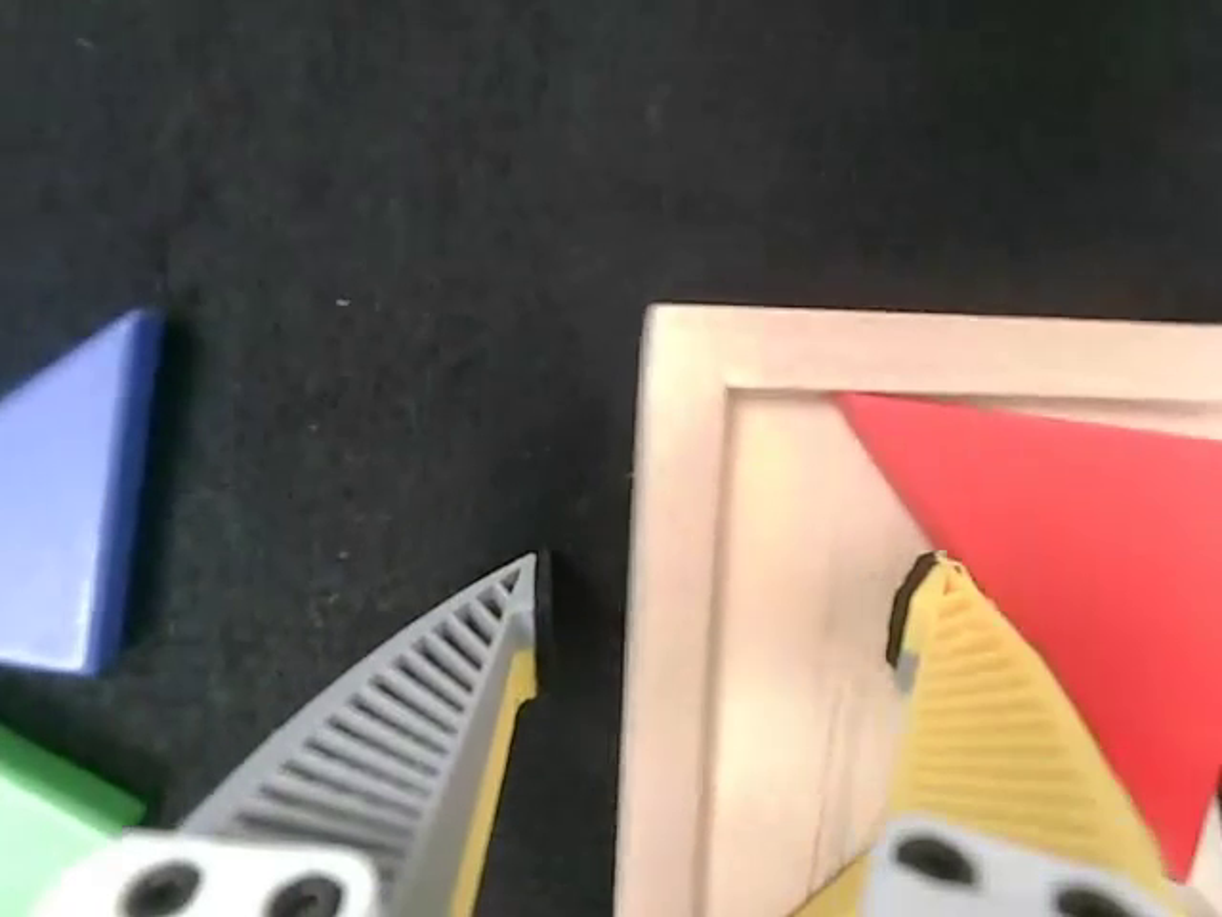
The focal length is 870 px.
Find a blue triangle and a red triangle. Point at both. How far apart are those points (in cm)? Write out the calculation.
Blue triangle: pixel (77, 497), depth: about 10.4 cm
Red triangle: pixel (1072, 554), depth: about 12.1 cm
Difference across the image: about 12.9 cm
Depth difference = 12.1 - 10.4 = 1.7 cm
Total distance = sqrt(difference across the image^2 + depth difference^2) = sqrt(12.9^2 + 1.7^2) = 13.0 cm
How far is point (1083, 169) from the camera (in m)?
0.115
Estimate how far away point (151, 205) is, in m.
0.105
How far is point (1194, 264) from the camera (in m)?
0.115
